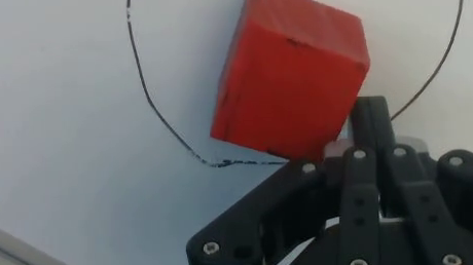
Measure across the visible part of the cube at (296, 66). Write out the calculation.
Physical span: about 6.6 cm
Edge pixels: (269, 152), (317, 2)
Apparent span = sqrt((317 - 269)^2 + (152 - 2)^2) = 157 px
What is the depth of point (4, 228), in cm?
34.4
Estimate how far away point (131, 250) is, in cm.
35.5
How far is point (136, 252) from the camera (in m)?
0.356
